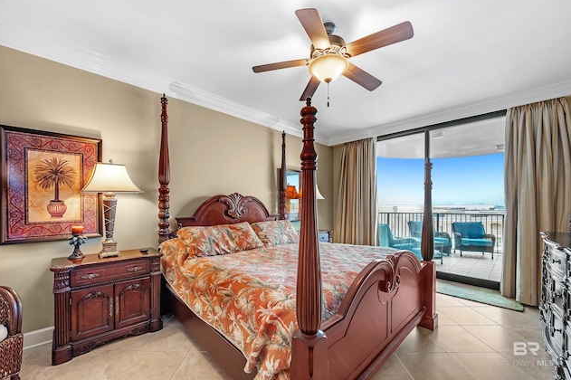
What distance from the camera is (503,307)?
297 centimetres

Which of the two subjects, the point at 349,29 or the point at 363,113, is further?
the point at 363,113

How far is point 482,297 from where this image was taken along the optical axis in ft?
10.8

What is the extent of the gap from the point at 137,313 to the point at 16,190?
4.74 ft

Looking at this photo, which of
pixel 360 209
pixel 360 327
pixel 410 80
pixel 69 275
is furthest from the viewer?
pixel 360 209

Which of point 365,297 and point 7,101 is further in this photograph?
point 7,101

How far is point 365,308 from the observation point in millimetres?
1604

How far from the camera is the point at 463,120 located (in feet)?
12.2

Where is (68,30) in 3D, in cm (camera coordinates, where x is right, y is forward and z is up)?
(-182, 205, 134)

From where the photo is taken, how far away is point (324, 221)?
5.18 meters

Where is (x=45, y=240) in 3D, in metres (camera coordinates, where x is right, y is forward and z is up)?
(-2.10, 2.14, -0.44)

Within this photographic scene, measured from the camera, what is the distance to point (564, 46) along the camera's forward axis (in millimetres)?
2228

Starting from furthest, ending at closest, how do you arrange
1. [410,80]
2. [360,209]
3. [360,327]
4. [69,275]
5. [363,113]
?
1. [360,209]
2. [363,113]
3. [410,80]
4. [69,275]
5. [360,327]

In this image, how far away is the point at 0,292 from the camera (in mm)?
1589

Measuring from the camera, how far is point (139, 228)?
2.70 m

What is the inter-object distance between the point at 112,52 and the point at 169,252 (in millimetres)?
2031

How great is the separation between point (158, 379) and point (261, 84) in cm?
295

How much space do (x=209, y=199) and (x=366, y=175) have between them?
298 cm

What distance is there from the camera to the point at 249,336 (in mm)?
1409

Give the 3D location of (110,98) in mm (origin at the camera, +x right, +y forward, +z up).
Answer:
(-1814, 2542, 955)

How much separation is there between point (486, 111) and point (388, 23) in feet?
8.27

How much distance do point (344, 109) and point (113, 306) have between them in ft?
12.0

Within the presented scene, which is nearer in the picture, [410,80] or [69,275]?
[69,275]
